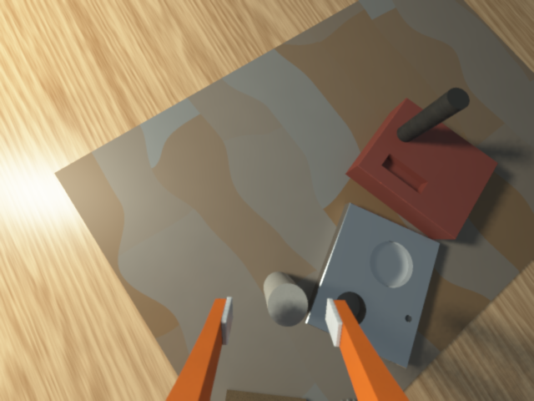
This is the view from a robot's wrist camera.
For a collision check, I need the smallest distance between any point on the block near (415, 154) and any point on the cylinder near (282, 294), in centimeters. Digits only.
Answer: 9.7
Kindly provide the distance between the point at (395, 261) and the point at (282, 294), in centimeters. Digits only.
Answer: 10.5
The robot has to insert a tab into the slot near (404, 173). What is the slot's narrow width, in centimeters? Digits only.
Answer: 1.3
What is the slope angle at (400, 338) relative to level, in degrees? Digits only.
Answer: 0
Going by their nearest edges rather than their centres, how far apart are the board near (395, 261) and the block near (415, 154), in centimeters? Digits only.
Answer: 0.3
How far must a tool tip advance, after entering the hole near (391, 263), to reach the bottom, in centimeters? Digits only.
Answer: 0.5
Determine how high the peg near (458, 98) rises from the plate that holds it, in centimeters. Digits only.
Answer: 4.4
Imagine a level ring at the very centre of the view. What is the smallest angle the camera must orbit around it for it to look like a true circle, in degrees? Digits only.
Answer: 11
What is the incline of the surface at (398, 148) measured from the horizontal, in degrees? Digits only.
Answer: 0
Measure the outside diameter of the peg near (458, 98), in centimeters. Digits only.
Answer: 1.4
